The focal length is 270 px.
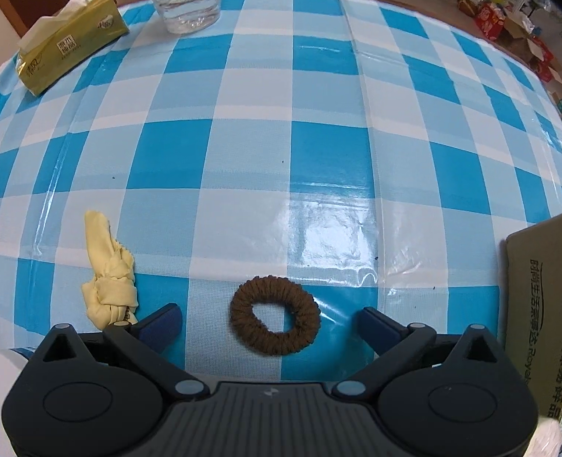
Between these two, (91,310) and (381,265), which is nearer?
(91,310)

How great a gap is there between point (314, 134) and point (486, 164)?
6.29 inches

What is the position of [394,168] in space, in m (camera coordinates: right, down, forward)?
(0.080, -0.043, 0.179)

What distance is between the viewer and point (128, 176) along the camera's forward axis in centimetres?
16.9

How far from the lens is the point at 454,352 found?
0.213ft

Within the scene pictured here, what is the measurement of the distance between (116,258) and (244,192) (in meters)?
0.089

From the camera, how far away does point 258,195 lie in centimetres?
16.8

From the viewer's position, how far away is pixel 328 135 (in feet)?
0.600

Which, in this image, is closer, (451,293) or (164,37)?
(451,293)

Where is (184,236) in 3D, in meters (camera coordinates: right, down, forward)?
(-0.059, 0.004, 0.159)

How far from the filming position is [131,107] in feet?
0.610

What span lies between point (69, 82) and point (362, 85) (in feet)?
0.982

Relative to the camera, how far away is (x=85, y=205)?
162mm

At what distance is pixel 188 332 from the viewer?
0.144 m

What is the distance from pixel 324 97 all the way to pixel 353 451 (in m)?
0.212

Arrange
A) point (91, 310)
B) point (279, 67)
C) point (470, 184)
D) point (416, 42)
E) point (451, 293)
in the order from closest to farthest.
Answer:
point (91, 310), point (451, 293), point (470, 184), point (279, 67), point (416, 42)

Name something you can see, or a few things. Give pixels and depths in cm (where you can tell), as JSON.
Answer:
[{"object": "blue-and-white checked tablecloth", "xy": [292, 149], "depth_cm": 17.8}, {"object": "knotted yellow cloth", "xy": [109, 273], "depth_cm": 13.4}, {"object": "cardboard box", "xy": [541, 311]}, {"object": "brown hair scrunchie", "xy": [274, 315], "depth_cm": 14.9}]

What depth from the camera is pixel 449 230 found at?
16.9 centimetres
